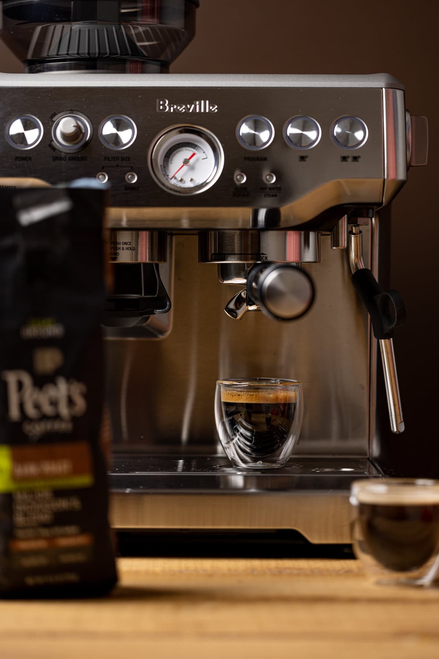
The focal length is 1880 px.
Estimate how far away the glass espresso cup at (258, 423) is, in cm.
139.0
